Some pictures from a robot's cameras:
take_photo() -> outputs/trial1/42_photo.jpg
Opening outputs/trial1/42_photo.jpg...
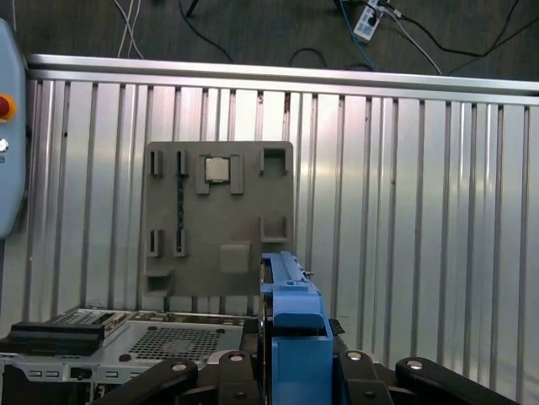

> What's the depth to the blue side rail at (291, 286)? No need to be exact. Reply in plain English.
137 millimeters, roughly.
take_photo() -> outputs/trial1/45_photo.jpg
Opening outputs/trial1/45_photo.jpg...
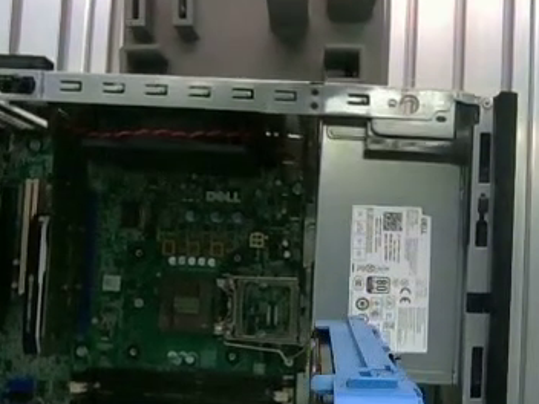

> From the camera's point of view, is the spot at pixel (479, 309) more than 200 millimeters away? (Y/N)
Y
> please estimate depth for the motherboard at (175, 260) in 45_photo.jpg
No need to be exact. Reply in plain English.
The motherboard at (175, 260) in 45_photo.jpg sits about 462 millimeters away.
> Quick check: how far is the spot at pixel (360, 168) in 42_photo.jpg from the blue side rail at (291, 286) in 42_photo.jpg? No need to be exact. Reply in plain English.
About 383 millimeters apart.
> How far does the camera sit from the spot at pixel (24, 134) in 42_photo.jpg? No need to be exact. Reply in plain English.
448 millimeters or so.
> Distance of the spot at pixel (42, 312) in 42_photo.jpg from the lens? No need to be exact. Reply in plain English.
Around 471 millimeters.
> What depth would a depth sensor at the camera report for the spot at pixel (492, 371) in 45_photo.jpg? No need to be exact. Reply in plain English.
298 millimeters.
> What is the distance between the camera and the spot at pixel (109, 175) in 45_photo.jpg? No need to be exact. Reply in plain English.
I'd estimate 478 millimeters.
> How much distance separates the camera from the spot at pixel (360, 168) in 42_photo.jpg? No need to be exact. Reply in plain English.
488 millimeters.
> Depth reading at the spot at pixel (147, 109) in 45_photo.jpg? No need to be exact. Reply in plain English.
Close to 325 millimeters.
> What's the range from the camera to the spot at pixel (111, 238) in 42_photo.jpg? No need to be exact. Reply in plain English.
About 477 millimeters from the camera.
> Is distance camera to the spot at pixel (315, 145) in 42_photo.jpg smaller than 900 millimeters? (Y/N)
Y
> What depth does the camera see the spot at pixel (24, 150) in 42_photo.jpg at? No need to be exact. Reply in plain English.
I'd estimate 447 millimeters.
